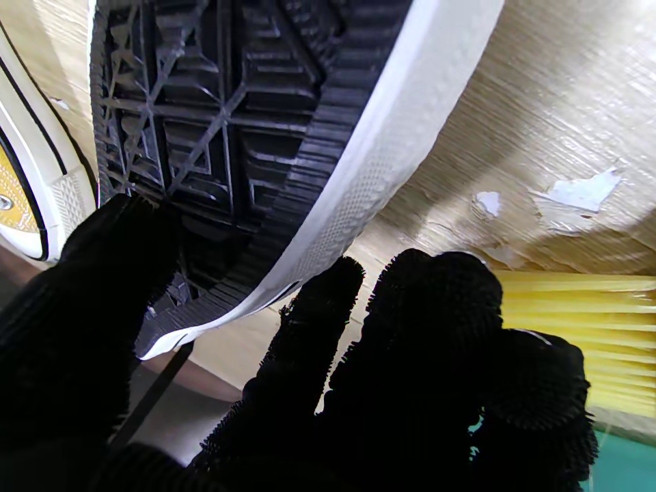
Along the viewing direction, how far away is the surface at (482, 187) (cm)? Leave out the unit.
11.8

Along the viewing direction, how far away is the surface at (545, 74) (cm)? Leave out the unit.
9.0

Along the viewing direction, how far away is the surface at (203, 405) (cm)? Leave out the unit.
43.0

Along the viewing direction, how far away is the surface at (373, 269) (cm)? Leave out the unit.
17.1

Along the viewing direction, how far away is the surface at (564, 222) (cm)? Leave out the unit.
11.5

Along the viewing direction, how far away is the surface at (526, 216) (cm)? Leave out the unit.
11.9

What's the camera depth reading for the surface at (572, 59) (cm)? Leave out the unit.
8.6

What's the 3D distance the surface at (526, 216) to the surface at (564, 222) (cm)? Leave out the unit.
1.0

